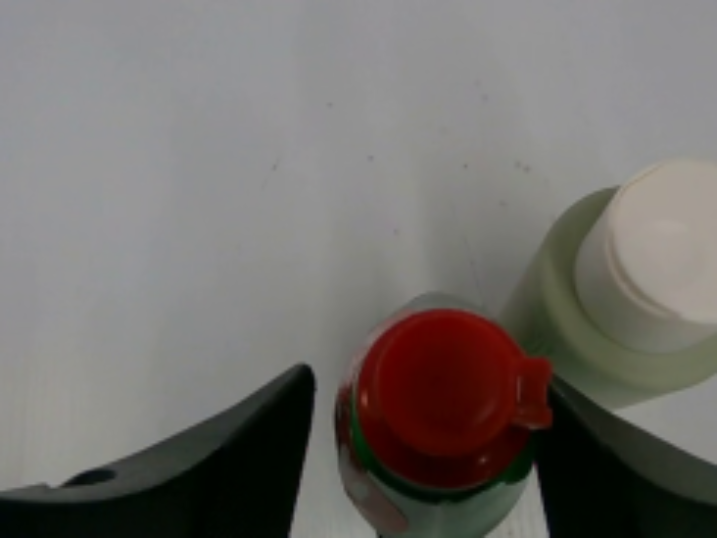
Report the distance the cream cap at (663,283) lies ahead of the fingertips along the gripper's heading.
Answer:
0.3 inches
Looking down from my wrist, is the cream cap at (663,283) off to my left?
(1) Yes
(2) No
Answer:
2
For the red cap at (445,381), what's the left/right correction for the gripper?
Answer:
Right by 0.2 inches
